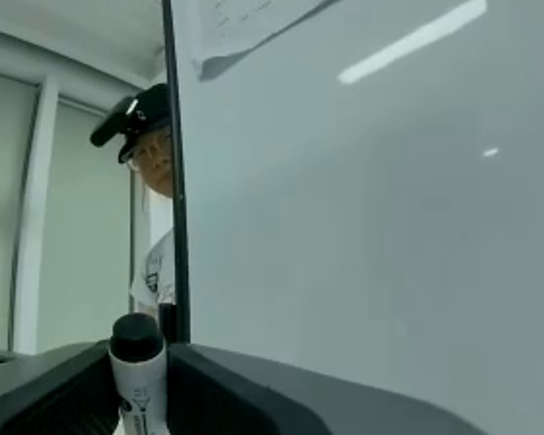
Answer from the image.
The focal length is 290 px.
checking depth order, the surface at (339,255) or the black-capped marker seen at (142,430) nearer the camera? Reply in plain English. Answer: That would be the black-capped marker seen at (142,430).
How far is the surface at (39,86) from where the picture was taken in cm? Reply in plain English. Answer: Roughly 140cm from the viewpoint.
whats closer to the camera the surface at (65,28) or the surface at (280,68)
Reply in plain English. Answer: Going with the surface at (280,68).
